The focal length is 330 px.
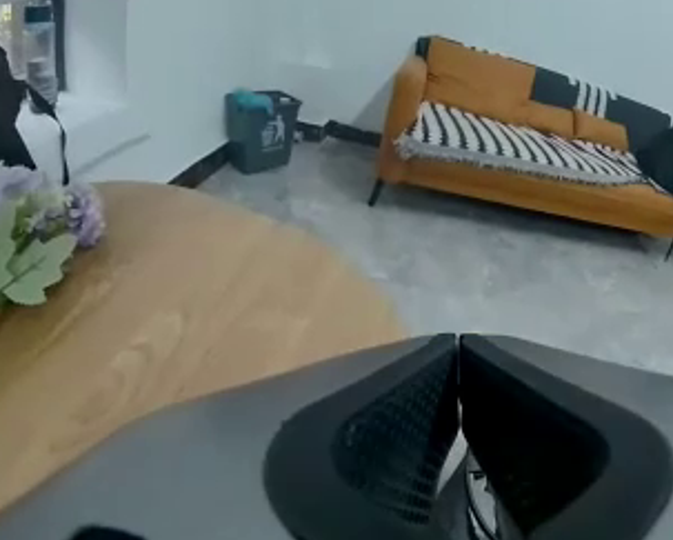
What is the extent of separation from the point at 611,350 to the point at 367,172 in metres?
1.21

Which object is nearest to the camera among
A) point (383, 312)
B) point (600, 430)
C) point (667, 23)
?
point (600, 430)

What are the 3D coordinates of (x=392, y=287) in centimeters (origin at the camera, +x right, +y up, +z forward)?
(15.5, -5.4, 97.3)

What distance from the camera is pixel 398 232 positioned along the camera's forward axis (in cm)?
117.2

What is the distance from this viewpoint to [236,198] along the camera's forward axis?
122.7 cm

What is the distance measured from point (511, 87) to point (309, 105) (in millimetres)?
1031

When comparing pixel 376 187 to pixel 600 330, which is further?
pixel 376 187

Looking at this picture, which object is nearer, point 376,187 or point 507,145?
point 507,145

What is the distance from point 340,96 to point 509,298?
1.30 m

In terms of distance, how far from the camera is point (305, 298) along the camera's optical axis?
1.036 ft

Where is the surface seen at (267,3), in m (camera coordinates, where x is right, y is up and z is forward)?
(-0.362, 1.049, 1.139)

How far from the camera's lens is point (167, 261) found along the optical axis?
1.079ft

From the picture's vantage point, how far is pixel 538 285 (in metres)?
1.00

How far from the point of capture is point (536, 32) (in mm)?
1090

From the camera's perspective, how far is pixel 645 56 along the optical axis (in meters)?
0.95

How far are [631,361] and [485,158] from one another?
0.81 metres

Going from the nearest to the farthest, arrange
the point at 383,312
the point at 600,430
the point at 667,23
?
the point at 600,430
the point at 383,312
the point at 667,23

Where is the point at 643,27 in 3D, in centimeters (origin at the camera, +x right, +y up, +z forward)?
(144.0, 113.8, 86.2)

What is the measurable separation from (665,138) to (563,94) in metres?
0.54

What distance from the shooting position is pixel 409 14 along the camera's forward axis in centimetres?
123.0

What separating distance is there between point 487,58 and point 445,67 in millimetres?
214

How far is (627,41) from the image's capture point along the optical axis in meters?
0.94

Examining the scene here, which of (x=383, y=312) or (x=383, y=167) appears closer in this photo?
(x=383, y=312)
